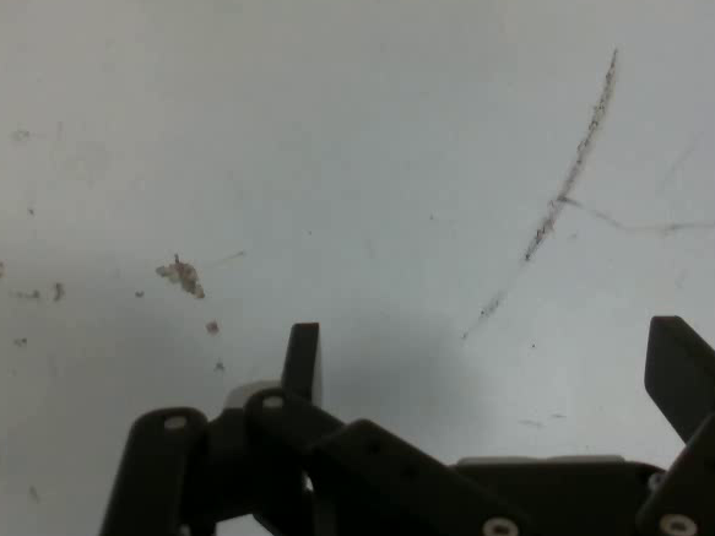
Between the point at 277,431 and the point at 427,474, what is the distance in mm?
31

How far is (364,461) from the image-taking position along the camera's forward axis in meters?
0.109

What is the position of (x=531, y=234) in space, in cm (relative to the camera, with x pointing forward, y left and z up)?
(24.4, -5.7, 1.1)

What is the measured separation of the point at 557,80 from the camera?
9.86 inches

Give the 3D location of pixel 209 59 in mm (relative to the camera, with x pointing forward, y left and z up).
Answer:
(238, 47, 67)

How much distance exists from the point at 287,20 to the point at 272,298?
3.59 inches

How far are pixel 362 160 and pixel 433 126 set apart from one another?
0.026 metres

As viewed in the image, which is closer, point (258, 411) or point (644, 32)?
point (258, 411)

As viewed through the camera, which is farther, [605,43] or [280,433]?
[605,43]

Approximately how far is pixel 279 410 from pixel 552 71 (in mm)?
170

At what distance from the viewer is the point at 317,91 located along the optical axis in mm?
241

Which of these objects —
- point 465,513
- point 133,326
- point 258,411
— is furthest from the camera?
point 133,326

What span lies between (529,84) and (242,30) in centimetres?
9.7

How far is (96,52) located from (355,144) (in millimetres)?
86

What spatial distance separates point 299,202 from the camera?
0.236 m

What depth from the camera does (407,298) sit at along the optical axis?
23.7cm

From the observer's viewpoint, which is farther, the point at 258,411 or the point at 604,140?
the point at 604,140

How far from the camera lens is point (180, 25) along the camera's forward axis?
0.238 metres

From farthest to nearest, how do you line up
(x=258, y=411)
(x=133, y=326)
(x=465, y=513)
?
(x=133, y=326) → (x=258, y=411) → (x=465, y=513)

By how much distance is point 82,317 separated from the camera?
22.5 cm

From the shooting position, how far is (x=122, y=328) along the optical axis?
0.226m

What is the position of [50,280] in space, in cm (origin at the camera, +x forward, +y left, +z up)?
(22.5, 9.2, -0.4)

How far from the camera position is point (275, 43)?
0.241m
